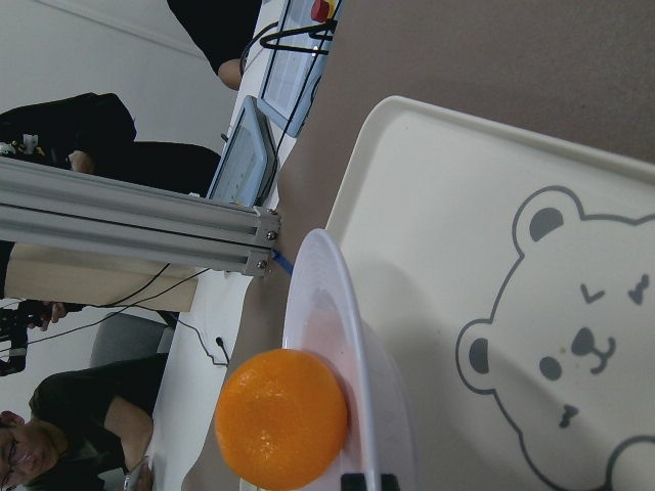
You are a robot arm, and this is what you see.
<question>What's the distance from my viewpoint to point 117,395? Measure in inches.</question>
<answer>53.4 inches.</answer>
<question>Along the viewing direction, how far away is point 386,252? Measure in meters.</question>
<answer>0.318 meters.</answer>
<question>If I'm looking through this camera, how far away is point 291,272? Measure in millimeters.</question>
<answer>443 millimeters.</answer>
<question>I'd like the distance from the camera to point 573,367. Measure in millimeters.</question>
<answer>192 millimeters.</answer>
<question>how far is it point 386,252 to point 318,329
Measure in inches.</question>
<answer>3.5 inches.</answer>
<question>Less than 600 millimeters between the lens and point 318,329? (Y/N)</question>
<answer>Y.</answer>
